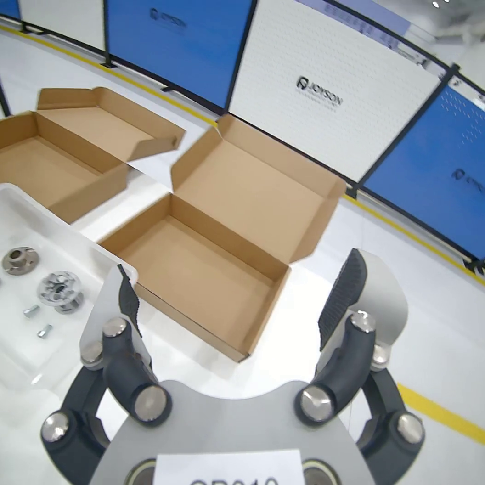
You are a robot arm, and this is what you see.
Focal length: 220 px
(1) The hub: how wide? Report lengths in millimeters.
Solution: Maybe 68 mm.
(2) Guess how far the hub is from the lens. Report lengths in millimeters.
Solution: Somewhere near 326 mm.
